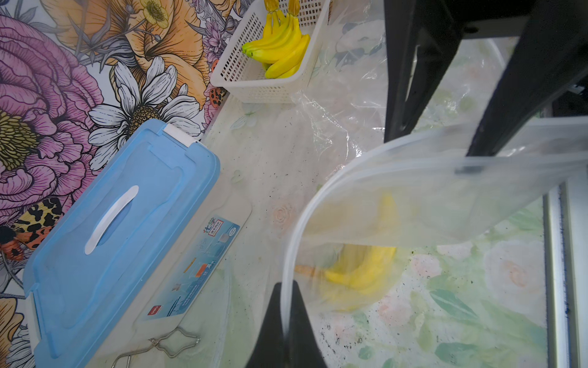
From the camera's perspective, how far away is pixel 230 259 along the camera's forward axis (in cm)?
42.4

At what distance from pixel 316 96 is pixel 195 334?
54.8cm

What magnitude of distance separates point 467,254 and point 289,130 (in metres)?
0.40

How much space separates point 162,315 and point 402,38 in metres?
0.46

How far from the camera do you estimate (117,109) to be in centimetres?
45.3

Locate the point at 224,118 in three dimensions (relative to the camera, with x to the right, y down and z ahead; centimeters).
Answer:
(-18.9, -16.7, 62.3)

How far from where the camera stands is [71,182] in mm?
410

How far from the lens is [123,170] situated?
1.217ft

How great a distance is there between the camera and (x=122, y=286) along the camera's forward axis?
263mm

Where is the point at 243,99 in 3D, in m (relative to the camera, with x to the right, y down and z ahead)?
(-0.126, -0.208, 0.589)

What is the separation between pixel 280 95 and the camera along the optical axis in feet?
1.68

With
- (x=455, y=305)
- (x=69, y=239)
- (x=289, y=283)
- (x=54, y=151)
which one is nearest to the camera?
(x=289, y=283)

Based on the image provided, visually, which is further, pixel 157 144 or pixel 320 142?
pixel 320 142

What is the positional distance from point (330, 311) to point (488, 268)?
22.9 centimetres

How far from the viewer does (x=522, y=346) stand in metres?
0.25

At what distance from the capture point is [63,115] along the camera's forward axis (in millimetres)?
385
